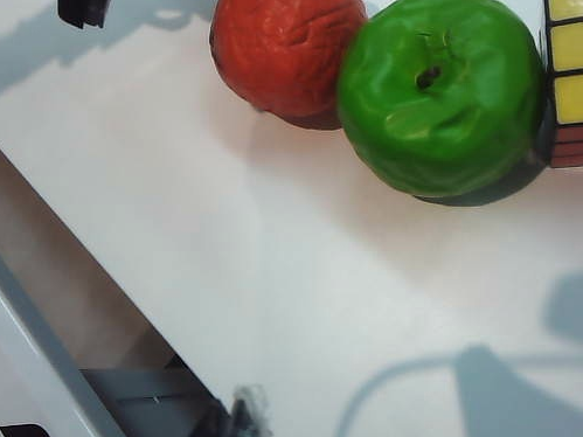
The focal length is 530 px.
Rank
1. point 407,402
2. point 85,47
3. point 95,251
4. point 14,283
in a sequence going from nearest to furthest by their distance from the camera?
1. point 407,402
2. point 95,251
3. point 85,47
4. point 14,283

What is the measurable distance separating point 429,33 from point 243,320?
6.52 inches

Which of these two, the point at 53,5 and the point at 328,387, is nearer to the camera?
the point at 328,387

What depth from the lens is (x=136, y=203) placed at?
1.041 ft

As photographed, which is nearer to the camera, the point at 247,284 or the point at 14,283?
the point at 247,284

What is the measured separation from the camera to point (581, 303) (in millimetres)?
221

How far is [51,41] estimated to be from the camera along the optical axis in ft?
1.21

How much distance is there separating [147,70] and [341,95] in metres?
0.17

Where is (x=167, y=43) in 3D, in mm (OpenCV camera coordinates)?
(-77, -109, 327)

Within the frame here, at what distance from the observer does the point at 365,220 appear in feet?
0.86

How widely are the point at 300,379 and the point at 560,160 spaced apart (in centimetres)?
15.2

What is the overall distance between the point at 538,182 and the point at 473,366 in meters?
0.08

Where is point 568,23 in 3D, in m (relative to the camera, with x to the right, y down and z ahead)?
(0.095, -0.067, 0.184)

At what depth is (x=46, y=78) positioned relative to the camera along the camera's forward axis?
0.36 metres

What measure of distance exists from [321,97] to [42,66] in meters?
0.24

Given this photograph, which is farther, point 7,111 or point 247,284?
point 7,111

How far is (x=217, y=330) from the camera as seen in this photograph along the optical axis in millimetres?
283

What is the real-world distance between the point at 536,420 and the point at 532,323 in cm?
3.8

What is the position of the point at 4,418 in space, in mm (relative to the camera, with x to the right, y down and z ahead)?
(-180, 125, 334)

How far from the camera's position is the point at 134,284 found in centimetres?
30.8

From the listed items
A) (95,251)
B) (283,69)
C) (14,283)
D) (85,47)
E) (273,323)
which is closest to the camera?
(283,69)

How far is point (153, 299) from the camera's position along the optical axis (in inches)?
11.88

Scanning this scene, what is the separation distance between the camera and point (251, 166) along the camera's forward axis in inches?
11.43
